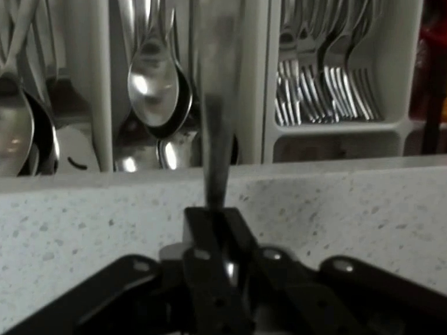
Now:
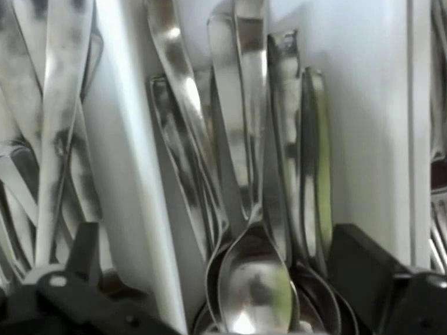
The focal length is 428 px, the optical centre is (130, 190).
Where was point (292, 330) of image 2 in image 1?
[185, 119]
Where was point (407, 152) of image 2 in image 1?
[268, 2]
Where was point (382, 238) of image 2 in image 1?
[250, 68]
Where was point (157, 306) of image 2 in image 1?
[94, 104]
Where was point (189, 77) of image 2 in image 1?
out of view
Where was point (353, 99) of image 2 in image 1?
out of view
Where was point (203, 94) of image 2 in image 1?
out of view
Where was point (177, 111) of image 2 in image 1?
out of view
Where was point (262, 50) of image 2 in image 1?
out of view
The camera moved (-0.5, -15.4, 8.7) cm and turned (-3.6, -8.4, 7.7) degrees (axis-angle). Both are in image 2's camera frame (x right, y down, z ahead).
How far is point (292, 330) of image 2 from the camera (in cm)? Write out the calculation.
Match in image 1: (185, 119)
Lens distortion: small
Corrected for the turn = (185, 119) rotated by (3.6, 8.4, -7.7) degrees = (239, 77)
Disparity in y = 77 - 330 = -253 px
Pixels from centre = 77 - 190 = -113 px
Depth = (focal length * move down - pixels from centre * move ahead) / disparity = (428 * (-15.4) - (-113) * 8.7) / (-253) = (-6591.2 - (-983.1)) / (-253) = -5608.1 / (-253) = 22.2 cm
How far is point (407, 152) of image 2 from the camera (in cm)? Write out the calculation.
Match in image 1: (268, 2)
Lens distortion: small
Corrected for the turn = (268, 2) rotated by (3.6, 8.4, -7.7) degrees = (315, -66)
Disparity in y = -66 - 152 = -218 px
Pixels from centre = -66 - 190 = -256 px
Depth = (focal length * move down - pixels from centre * move ahead) / disparity = (428 * (-15.4) - (-256) * 8.7) / (-218) = (-6591.2 - (-2227.2)) / (-218) = -4364 / (-218) = 20.0 cm
